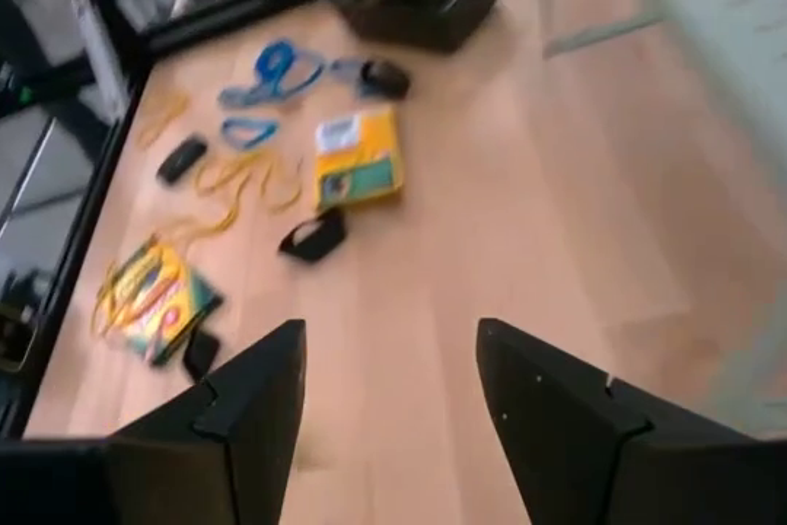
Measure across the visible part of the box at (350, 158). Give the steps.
Physical size ~ 7.5 cm
Endpoints: (314, 163), (400, 153)
Size in pixels = sqrt((400 - 314)**2 + (163 - 153)**2) = 87 px
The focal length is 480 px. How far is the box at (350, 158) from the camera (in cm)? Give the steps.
Distance from the camera = focal length * physical size / size in pixels = 480 * 7.5 / 87 = 41.4 cm
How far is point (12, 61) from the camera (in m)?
0.68
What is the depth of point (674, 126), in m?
0.32
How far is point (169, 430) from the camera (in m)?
0.06
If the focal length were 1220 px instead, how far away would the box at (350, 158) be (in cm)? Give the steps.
Distance from the camera = focal length * physical size / size in pixels = 1220 * 7.5 / 87 = 105.2 cm
